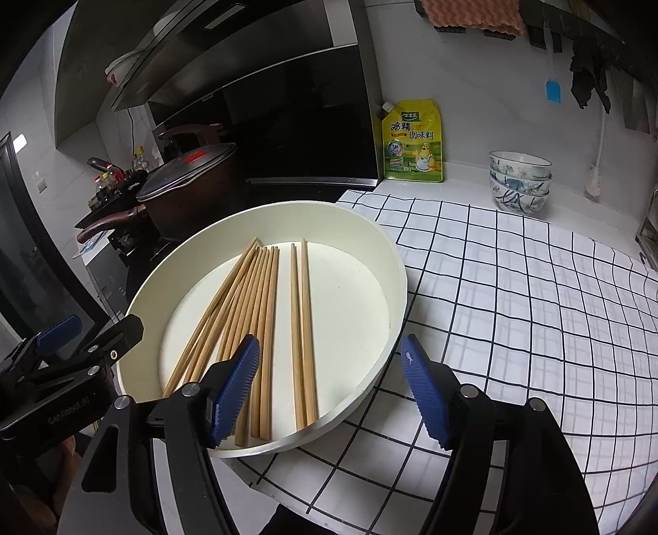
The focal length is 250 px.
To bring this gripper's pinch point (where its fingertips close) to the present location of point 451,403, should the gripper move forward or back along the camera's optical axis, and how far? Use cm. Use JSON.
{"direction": "back", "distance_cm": 6.3}

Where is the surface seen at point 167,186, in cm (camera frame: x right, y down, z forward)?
(-22.3, -12.9, 27.8)

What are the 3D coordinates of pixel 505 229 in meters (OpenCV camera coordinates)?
(0.261, -0.076, 0.306)

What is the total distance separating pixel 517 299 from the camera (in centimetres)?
23.2

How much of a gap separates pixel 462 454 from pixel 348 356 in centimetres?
16.2

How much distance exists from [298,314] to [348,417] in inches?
4.26

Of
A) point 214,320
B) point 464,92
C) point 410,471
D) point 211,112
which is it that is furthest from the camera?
point 211,112

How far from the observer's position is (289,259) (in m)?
0.312

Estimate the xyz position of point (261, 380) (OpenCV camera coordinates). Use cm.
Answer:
(-6.0, 8.6, 20.1)

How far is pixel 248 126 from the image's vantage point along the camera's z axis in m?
0.521

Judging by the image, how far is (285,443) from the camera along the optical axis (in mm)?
111

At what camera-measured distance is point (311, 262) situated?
0.300 metres

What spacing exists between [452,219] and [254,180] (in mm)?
527

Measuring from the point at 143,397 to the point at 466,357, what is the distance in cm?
29.9

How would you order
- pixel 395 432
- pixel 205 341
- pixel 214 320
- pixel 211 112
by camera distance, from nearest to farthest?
pixel 395 432, pixel 205 341, pixel 214 320, pixel 211 112

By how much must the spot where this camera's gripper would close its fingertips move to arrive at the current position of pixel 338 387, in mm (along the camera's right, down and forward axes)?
(5, 48, 58)

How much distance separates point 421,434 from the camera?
16.4 centimetres

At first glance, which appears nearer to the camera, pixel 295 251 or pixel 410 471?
pixel 410 471

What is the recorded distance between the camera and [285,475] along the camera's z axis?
15.2 cm

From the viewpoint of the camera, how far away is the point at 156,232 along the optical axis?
1.911 feet

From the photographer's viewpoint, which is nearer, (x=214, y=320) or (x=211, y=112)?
(x=214, y=320)

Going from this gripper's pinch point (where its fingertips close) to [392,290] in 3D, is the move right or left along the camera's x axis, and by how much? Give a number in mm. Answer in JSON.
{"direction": "right", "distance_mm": 52}

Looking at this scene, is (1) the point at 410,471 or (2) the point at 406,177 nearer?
(1) the point at 410,471

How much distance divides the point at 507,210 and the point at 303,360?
15.68 inches

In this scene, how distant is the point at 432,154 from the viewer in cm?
43.0

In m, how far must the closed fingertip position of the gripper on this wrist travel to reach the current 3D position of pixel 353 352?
0.084

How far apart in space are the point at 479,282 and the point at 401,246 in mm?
115
